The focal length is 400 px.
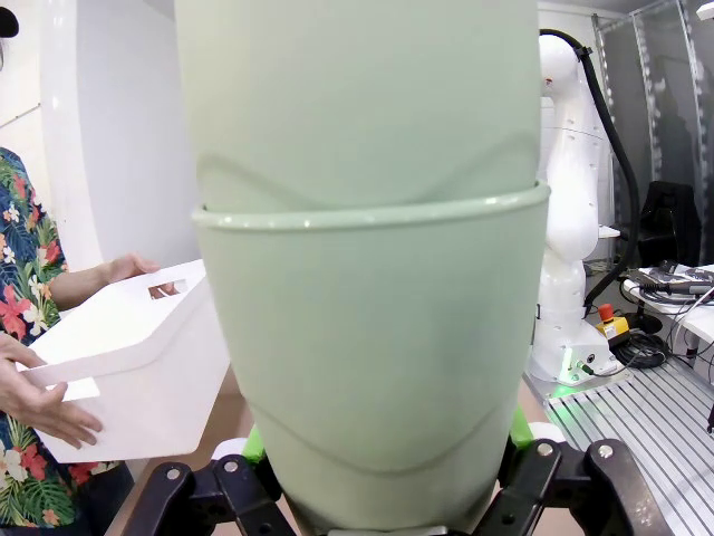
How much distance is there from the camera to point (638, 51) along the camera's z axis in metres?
2.517

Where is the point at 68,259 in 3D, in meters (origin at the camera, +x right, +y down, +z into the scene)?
(-1.471, -0.083, 1.684)

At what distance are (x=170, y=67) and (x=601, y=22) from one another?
3884 millimetres

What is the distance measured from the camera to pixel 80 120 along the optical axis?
60.14 inches

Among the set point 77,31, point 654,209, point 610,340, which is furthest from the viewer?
point 654,209

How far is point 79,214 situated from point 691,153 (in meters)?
4.026

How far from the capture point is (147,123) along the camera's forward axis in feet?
7.114

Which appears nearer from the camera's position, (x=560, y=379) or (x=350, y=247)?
(x=350, y=247)

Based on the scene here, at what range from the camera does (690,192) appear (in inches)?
76.66

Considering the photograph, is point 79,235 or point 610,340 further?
point 79,235

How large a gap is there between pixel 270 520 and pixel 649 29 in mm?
3948

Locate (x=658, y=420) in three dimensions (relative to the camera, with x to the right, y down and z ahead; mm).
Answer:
(594, 285, 605)

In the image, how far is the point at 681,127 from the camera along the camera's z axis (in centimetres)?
229.4

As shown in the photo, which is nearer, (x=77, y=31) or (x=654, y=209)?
(x=77, y=31)

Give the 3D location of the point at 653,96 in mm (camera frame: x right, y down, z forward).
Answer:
(2486, -1512, 2515)

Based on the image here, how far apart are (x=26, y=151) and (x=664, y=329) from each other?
118.05 inches

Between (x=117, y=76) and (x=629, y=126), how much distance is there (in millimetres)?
3986

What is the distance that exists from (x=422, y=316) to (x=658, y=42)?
12.487 feet

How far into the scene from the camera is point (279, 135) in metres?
0.058

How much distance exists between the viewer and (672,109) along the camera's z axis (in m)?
2.339

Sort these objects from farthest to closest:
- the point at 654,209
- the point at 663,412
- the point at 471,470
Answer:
1. the point at 654,209
2. the point at 663,412
3. the point at 471,470

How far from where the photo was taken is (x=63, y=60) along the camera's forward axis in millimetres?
1401

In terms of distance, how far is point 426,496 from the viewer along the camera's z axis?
0.085 metres
